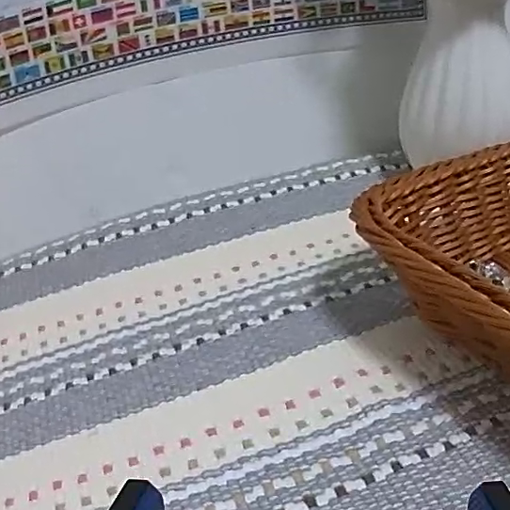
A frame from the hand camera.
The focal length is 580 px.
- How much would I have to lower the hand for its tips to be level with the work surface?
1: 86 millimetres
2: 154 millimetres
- 1
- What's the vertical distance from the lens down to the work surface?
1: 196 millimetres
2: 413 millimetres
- 1
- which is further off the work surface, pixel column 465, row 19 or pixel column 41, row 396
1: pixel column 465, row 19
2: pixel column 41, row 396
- 1
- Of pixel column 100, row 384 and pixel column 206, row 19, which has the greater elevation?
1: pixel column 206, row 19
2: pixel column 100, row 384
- 1
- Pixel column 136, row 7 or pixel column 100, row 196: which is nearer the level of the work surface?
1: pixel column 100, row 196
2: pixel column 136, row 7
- 1
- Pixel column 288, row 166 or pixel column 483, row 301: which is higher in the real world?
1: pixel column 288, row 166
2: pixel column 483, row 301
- 2
